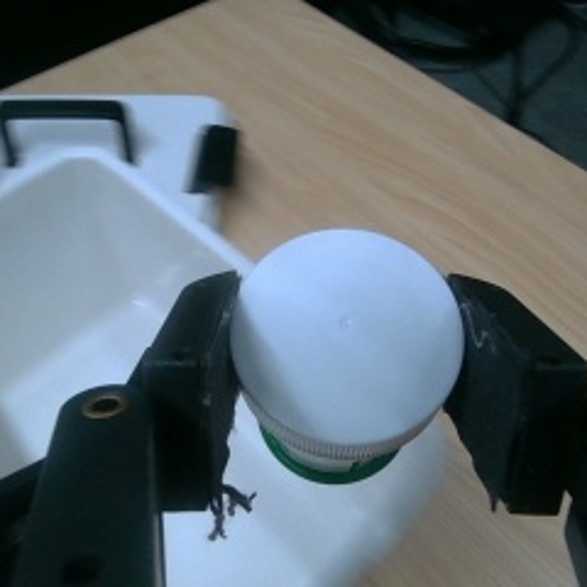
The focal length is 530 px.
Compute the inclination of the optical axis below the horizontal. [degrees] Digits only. 55
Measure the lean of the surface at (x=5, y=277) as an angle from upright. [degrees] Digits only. 7
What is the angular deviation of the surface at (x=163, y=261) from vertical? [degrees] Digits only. 5
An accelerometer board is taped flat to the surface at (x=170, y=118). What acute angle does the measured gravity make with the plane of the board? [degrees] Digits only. 88
